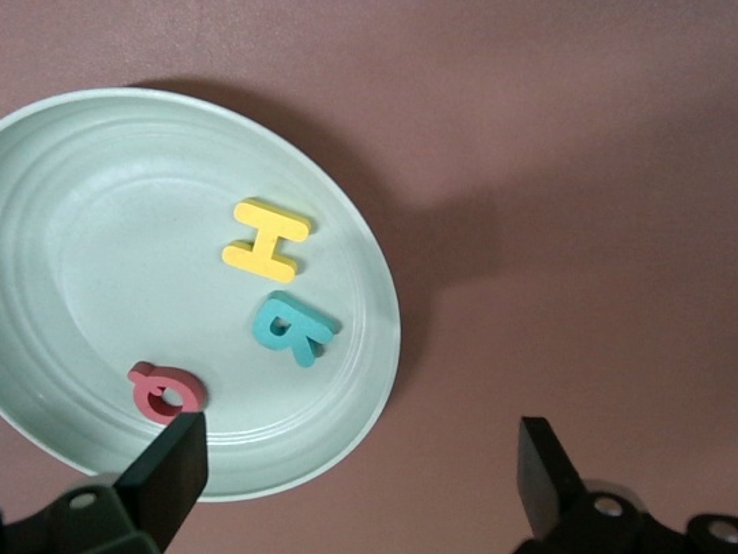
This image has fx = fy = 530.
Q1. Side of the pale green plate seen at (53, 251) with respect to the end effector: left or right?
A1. Left

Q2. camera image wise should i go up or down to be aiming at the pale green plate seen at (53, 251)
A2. Up

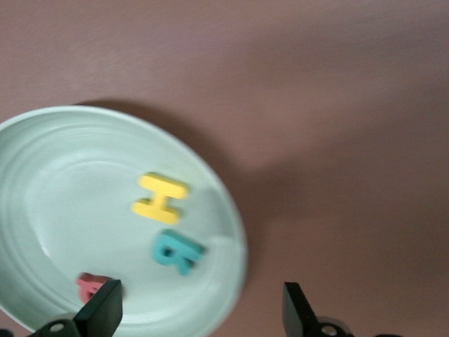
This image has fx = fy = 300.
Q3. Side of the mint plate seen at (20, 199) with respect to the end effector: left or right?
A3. Left

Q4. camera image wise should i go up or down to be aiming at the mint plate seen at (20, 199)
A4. Up

